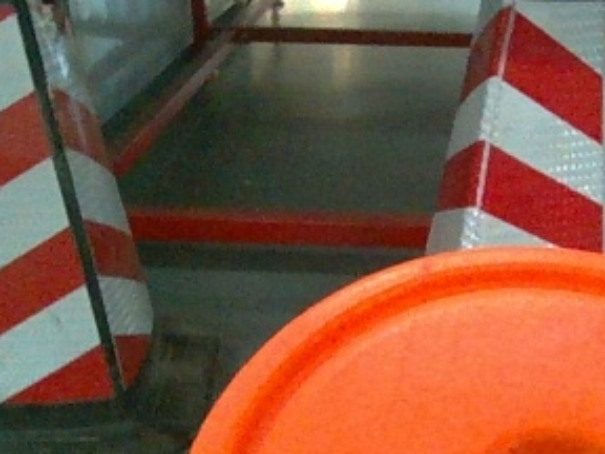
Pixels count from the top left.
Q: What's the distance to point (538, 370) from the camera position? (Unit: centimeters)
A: Approx. 6.3 cm
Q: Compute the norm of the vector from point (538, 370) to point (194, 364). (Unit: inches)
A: Approx. 40.5 in
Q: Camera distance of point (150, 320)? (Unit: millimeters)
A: Approx. 1054 mm
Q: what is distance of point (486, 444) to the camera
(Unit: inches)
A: Approx. 2.4 in
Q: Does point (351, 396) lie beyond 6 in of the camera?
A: No
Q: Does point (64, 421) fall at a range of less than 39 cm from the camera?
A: No
